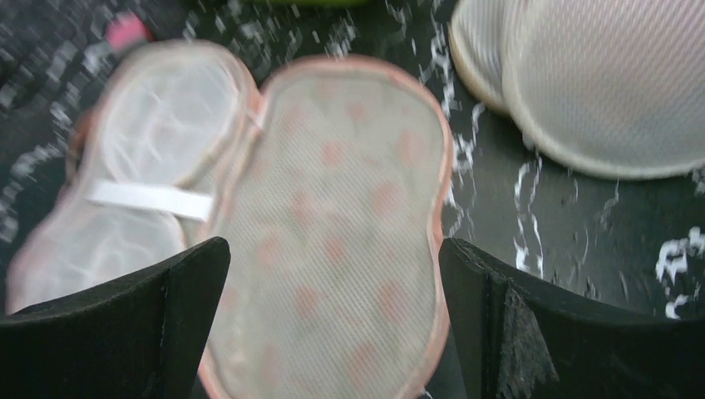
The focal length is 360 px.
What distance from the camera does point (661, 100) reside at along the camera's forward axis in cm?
21.3

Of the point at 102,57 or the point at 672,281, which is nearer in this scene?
the point at 672,281

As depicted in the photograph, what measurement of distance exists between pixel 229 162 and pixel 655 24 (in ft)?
1.003

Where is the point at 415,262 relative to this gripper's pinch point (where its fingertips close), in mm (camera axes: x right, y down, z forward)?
(54, 26, 113)

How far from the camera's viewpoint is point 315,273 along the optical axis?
0.271 m

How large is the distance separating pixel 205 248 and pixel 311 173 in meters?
0.179

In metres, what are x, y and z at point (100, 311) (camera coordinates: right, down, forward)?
(-0.051, 0.022, 0.072)

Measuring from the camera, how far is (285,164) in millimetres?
309

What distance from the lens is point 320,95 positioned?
0.326 metres

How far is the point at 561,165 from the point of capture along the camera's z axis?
0.268 meters

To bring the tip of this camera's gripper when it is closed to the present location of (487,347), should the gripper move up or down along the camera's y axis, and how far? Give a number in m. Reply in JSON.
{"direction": "down", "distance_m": 0.024}

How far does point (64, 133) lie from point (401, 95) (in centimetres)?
38.0

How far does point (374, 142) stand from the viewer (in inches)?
11.58

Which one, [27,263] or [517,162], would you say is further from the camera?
[27,263]

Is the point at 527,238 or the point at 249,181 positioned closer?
the point at 527,238

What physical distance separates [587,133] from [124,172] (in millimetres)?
389

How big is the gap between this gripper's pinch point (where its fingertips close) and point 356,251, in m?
0.124

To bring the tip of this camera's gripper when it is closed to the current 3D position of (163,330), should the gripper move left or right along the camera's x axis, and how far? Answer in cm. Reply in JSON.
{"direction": "left", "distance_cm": 4.2}

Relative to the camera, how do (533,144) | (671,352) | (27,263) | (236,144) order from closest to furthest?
(671,352) → (533,144) → (236,144) → (27,263)

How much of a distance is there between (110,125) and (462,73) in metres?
0.342

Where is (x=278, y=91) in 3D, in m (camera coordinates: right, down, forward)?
(-0.070, -0.105, 0.338)

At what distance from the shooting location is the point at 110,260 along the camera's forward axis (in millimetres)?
325

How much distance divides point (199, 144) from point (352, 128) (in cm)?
14.1

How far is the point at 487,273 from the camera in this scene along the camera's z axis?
102 mm

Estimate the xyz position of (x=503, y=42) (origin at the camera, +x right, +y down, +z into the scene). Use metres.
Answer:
(0.107, -0.115, 0.255)

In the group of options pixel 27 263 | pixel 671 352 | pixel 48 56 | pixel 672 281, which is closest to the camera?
pixel 671 352

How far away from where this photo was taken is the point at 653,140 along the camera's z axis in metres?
0.228
